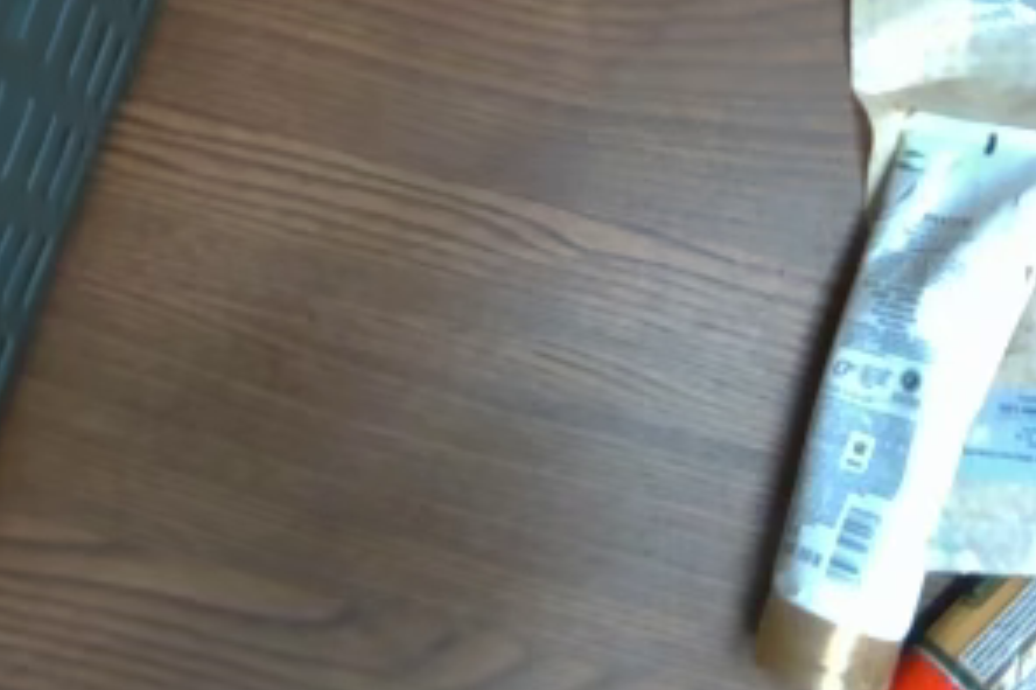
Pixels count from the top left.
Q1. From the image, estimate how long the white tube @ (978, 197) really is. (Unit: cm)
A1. 21.2

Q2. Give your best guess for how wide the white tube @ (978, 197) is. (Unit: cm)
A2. 5.0

